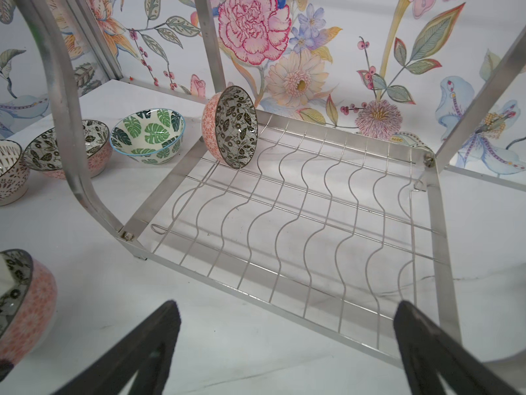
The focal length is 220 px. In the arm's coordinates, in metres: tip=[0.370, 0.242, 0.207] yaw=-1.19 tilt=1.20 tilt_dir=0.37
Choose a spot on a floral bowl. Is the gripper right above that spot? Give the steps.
Floral bowl: at (228, 119)
Spot straight below the gripper: (282, 367)
Error right in the picture ~ -0.101 m
Error up in the picture ~ 0.312 m
Picture right, in the arm's axes = (cos(yaw), sin(yaw)) = (cos(-1.19), sin(-1.19)) = (0.372, -0.928)
Picture up, in the arm's axes = (-sin(yaw), cos(yaw)) = (0.928, 0.372)
Move = error right * picture right + error up * picture up = -0.101 * (0.372, -0.928) + 0.312 * (0.928, 0.372) = (0.252, 0.210) m
Goal = tip + move = (0.370, 0.242) + (0.252, 0.210) = (0.622, 0.452) m
Length of the move = sqrt(0.252**2 + 0.210**2) = 0.328 m
Lined up (within 0.02 m)? 0.328 >= 0.02, so no
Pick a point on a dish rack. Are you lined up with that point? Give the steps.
Dish rack: at (314, 232)
Spot straight below the gripper: (282, 367)
Error right in the picture ~ 0.044 m
Error up in the picture ~ 0.150 m
Picture right, in the arm's axes = (cos(yaw), sin(yaw)) = (cos(-1.19), sin(-1.19)) = (0.372, -0.928)
Picture up, in the arm's axes = (-sin(yaw), cos(yaw)) = (0.928, 0.372)
Move = error right * picture right + error up * picture up = 0.044 * (0.372, -0.928) + 0.150 * (0.928, 0.372) = (0.156, 0.015) m
Goal = tip + move = (0.370, 0.242) + (0.156, 0.015) = (0.526, 0.257) m
Length of the move = sqrt(0.156**2 + 0.015**2) = 0.157 m
Lined up (within 0.02 m)? 0.157 >= 0.02, so no
